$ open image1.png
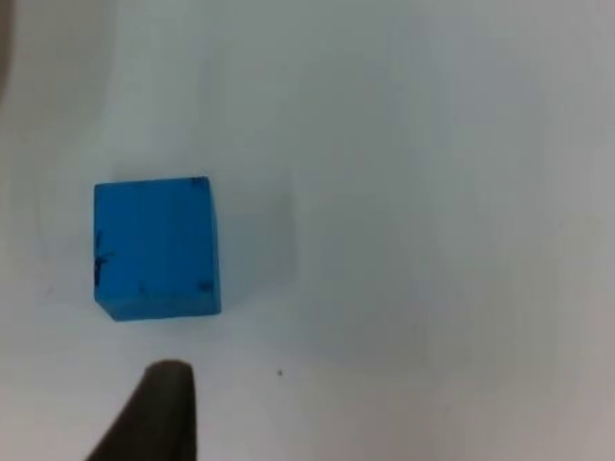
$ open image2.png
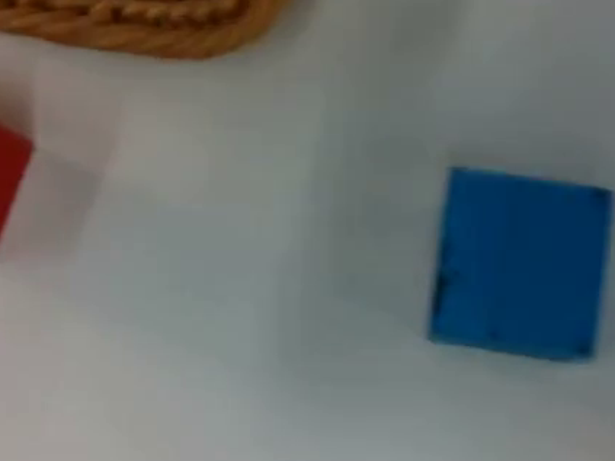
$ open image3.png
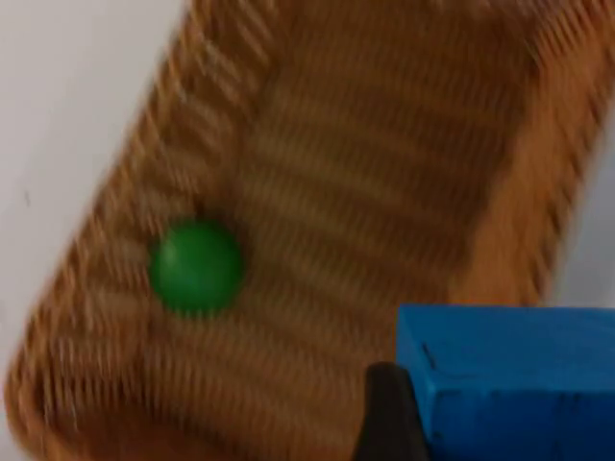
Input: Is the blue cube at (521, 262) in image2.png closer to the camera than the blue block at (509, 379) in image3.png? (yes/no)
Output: No
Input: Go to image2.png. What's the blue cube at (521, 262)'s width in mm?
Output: 49 mm
